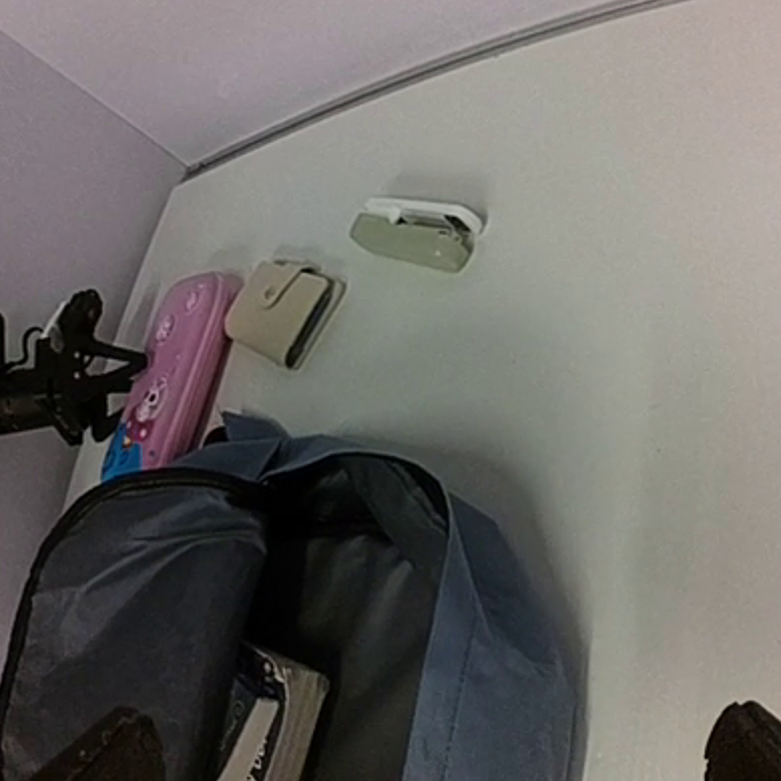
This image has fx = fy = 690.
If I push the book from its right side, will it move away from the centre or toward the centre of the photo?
away from the centre
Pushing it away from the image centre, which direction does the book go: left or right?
left
